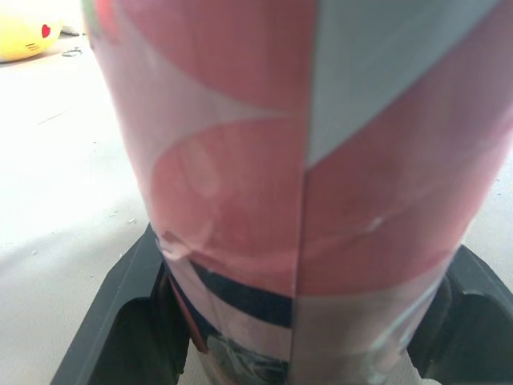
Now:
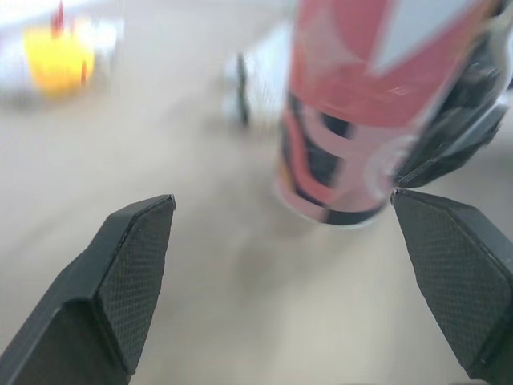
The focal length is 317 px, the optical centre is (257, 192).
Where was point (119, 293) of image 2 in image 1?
on the gripper
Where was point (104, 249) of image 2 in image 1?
on the gripper
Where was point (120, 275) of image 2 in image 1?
on the gripper
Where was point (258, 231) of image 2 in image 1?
hidden
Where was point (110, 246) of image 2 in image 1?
on the gripper
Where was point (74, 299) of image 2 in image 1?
on the gripper
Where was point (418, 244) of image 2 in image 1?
on the gripper
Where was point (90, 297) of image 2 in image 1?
on the gripper
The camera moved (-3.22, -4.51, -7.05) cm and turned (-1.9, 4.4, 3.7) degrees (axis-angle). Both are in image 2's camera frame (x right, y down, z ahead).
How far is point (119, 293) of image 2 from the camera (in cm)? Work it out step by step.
Match in image 1: it moves with the camera, so can't triangulate
Depth by eye ≈ 6.3 cm
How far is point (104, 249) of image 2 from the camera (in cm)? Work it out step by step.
Match in image 1: it moves with the camera, so can't triangulate
Depth by eye ≈ 6.5 cm
